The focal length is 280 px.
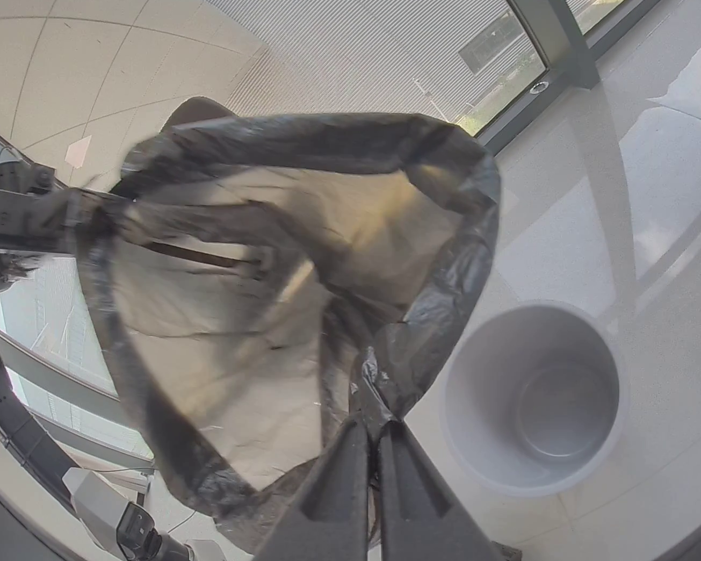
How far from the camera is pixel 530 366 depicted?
16.11 inches

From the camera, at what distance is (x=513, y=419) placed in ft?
1.38

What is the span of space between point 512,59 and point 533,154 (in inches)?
15.56

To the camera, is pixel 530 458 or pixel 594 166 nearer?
pixel 530 458

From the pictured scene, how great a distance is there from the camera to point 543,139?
2.154ft

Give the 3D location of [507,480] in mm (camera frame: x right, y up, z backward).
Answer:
(175, -230, -245)

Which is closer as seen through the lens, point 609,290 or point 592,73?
point 609,290

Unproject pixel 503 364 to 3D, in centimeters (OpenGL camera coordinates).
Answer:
(23.6, -13.2, -38.4)

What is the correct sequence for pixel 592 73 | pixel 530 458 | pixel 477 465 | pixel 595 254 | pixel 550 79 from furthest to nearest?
pixel 550 79, pixel 592 73, pixel 595 254, pixel 530 458, pixel 477 465

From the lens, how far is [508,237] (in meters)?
0.63

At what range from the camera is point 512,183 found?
0.69 m

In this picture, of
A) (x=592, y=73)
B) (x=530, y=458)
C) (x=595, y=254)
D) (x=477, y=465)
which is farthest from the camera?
(x=592, y=73)

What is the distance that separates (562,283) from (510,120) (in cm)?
57.5

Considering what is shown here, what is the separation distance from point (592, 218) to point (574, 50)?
555 mm

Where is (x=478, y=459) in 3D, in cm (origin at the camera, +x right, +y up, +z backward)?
(15.7, -22.7, -29.1)

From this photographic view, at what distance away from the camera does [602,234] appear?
1.439ft

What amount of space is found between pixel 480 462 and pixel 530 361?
0.20m

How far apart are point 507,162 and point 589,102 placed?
0.33m

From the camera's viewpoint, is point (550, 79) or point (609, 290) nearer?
point (609, 290)

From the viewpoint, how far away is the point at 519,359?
388 millimetres

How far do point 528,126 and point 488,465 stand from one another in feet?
3.12

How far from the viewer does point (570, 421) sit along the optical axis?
1.159 ft

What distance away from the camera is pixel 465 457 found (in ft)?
0.93
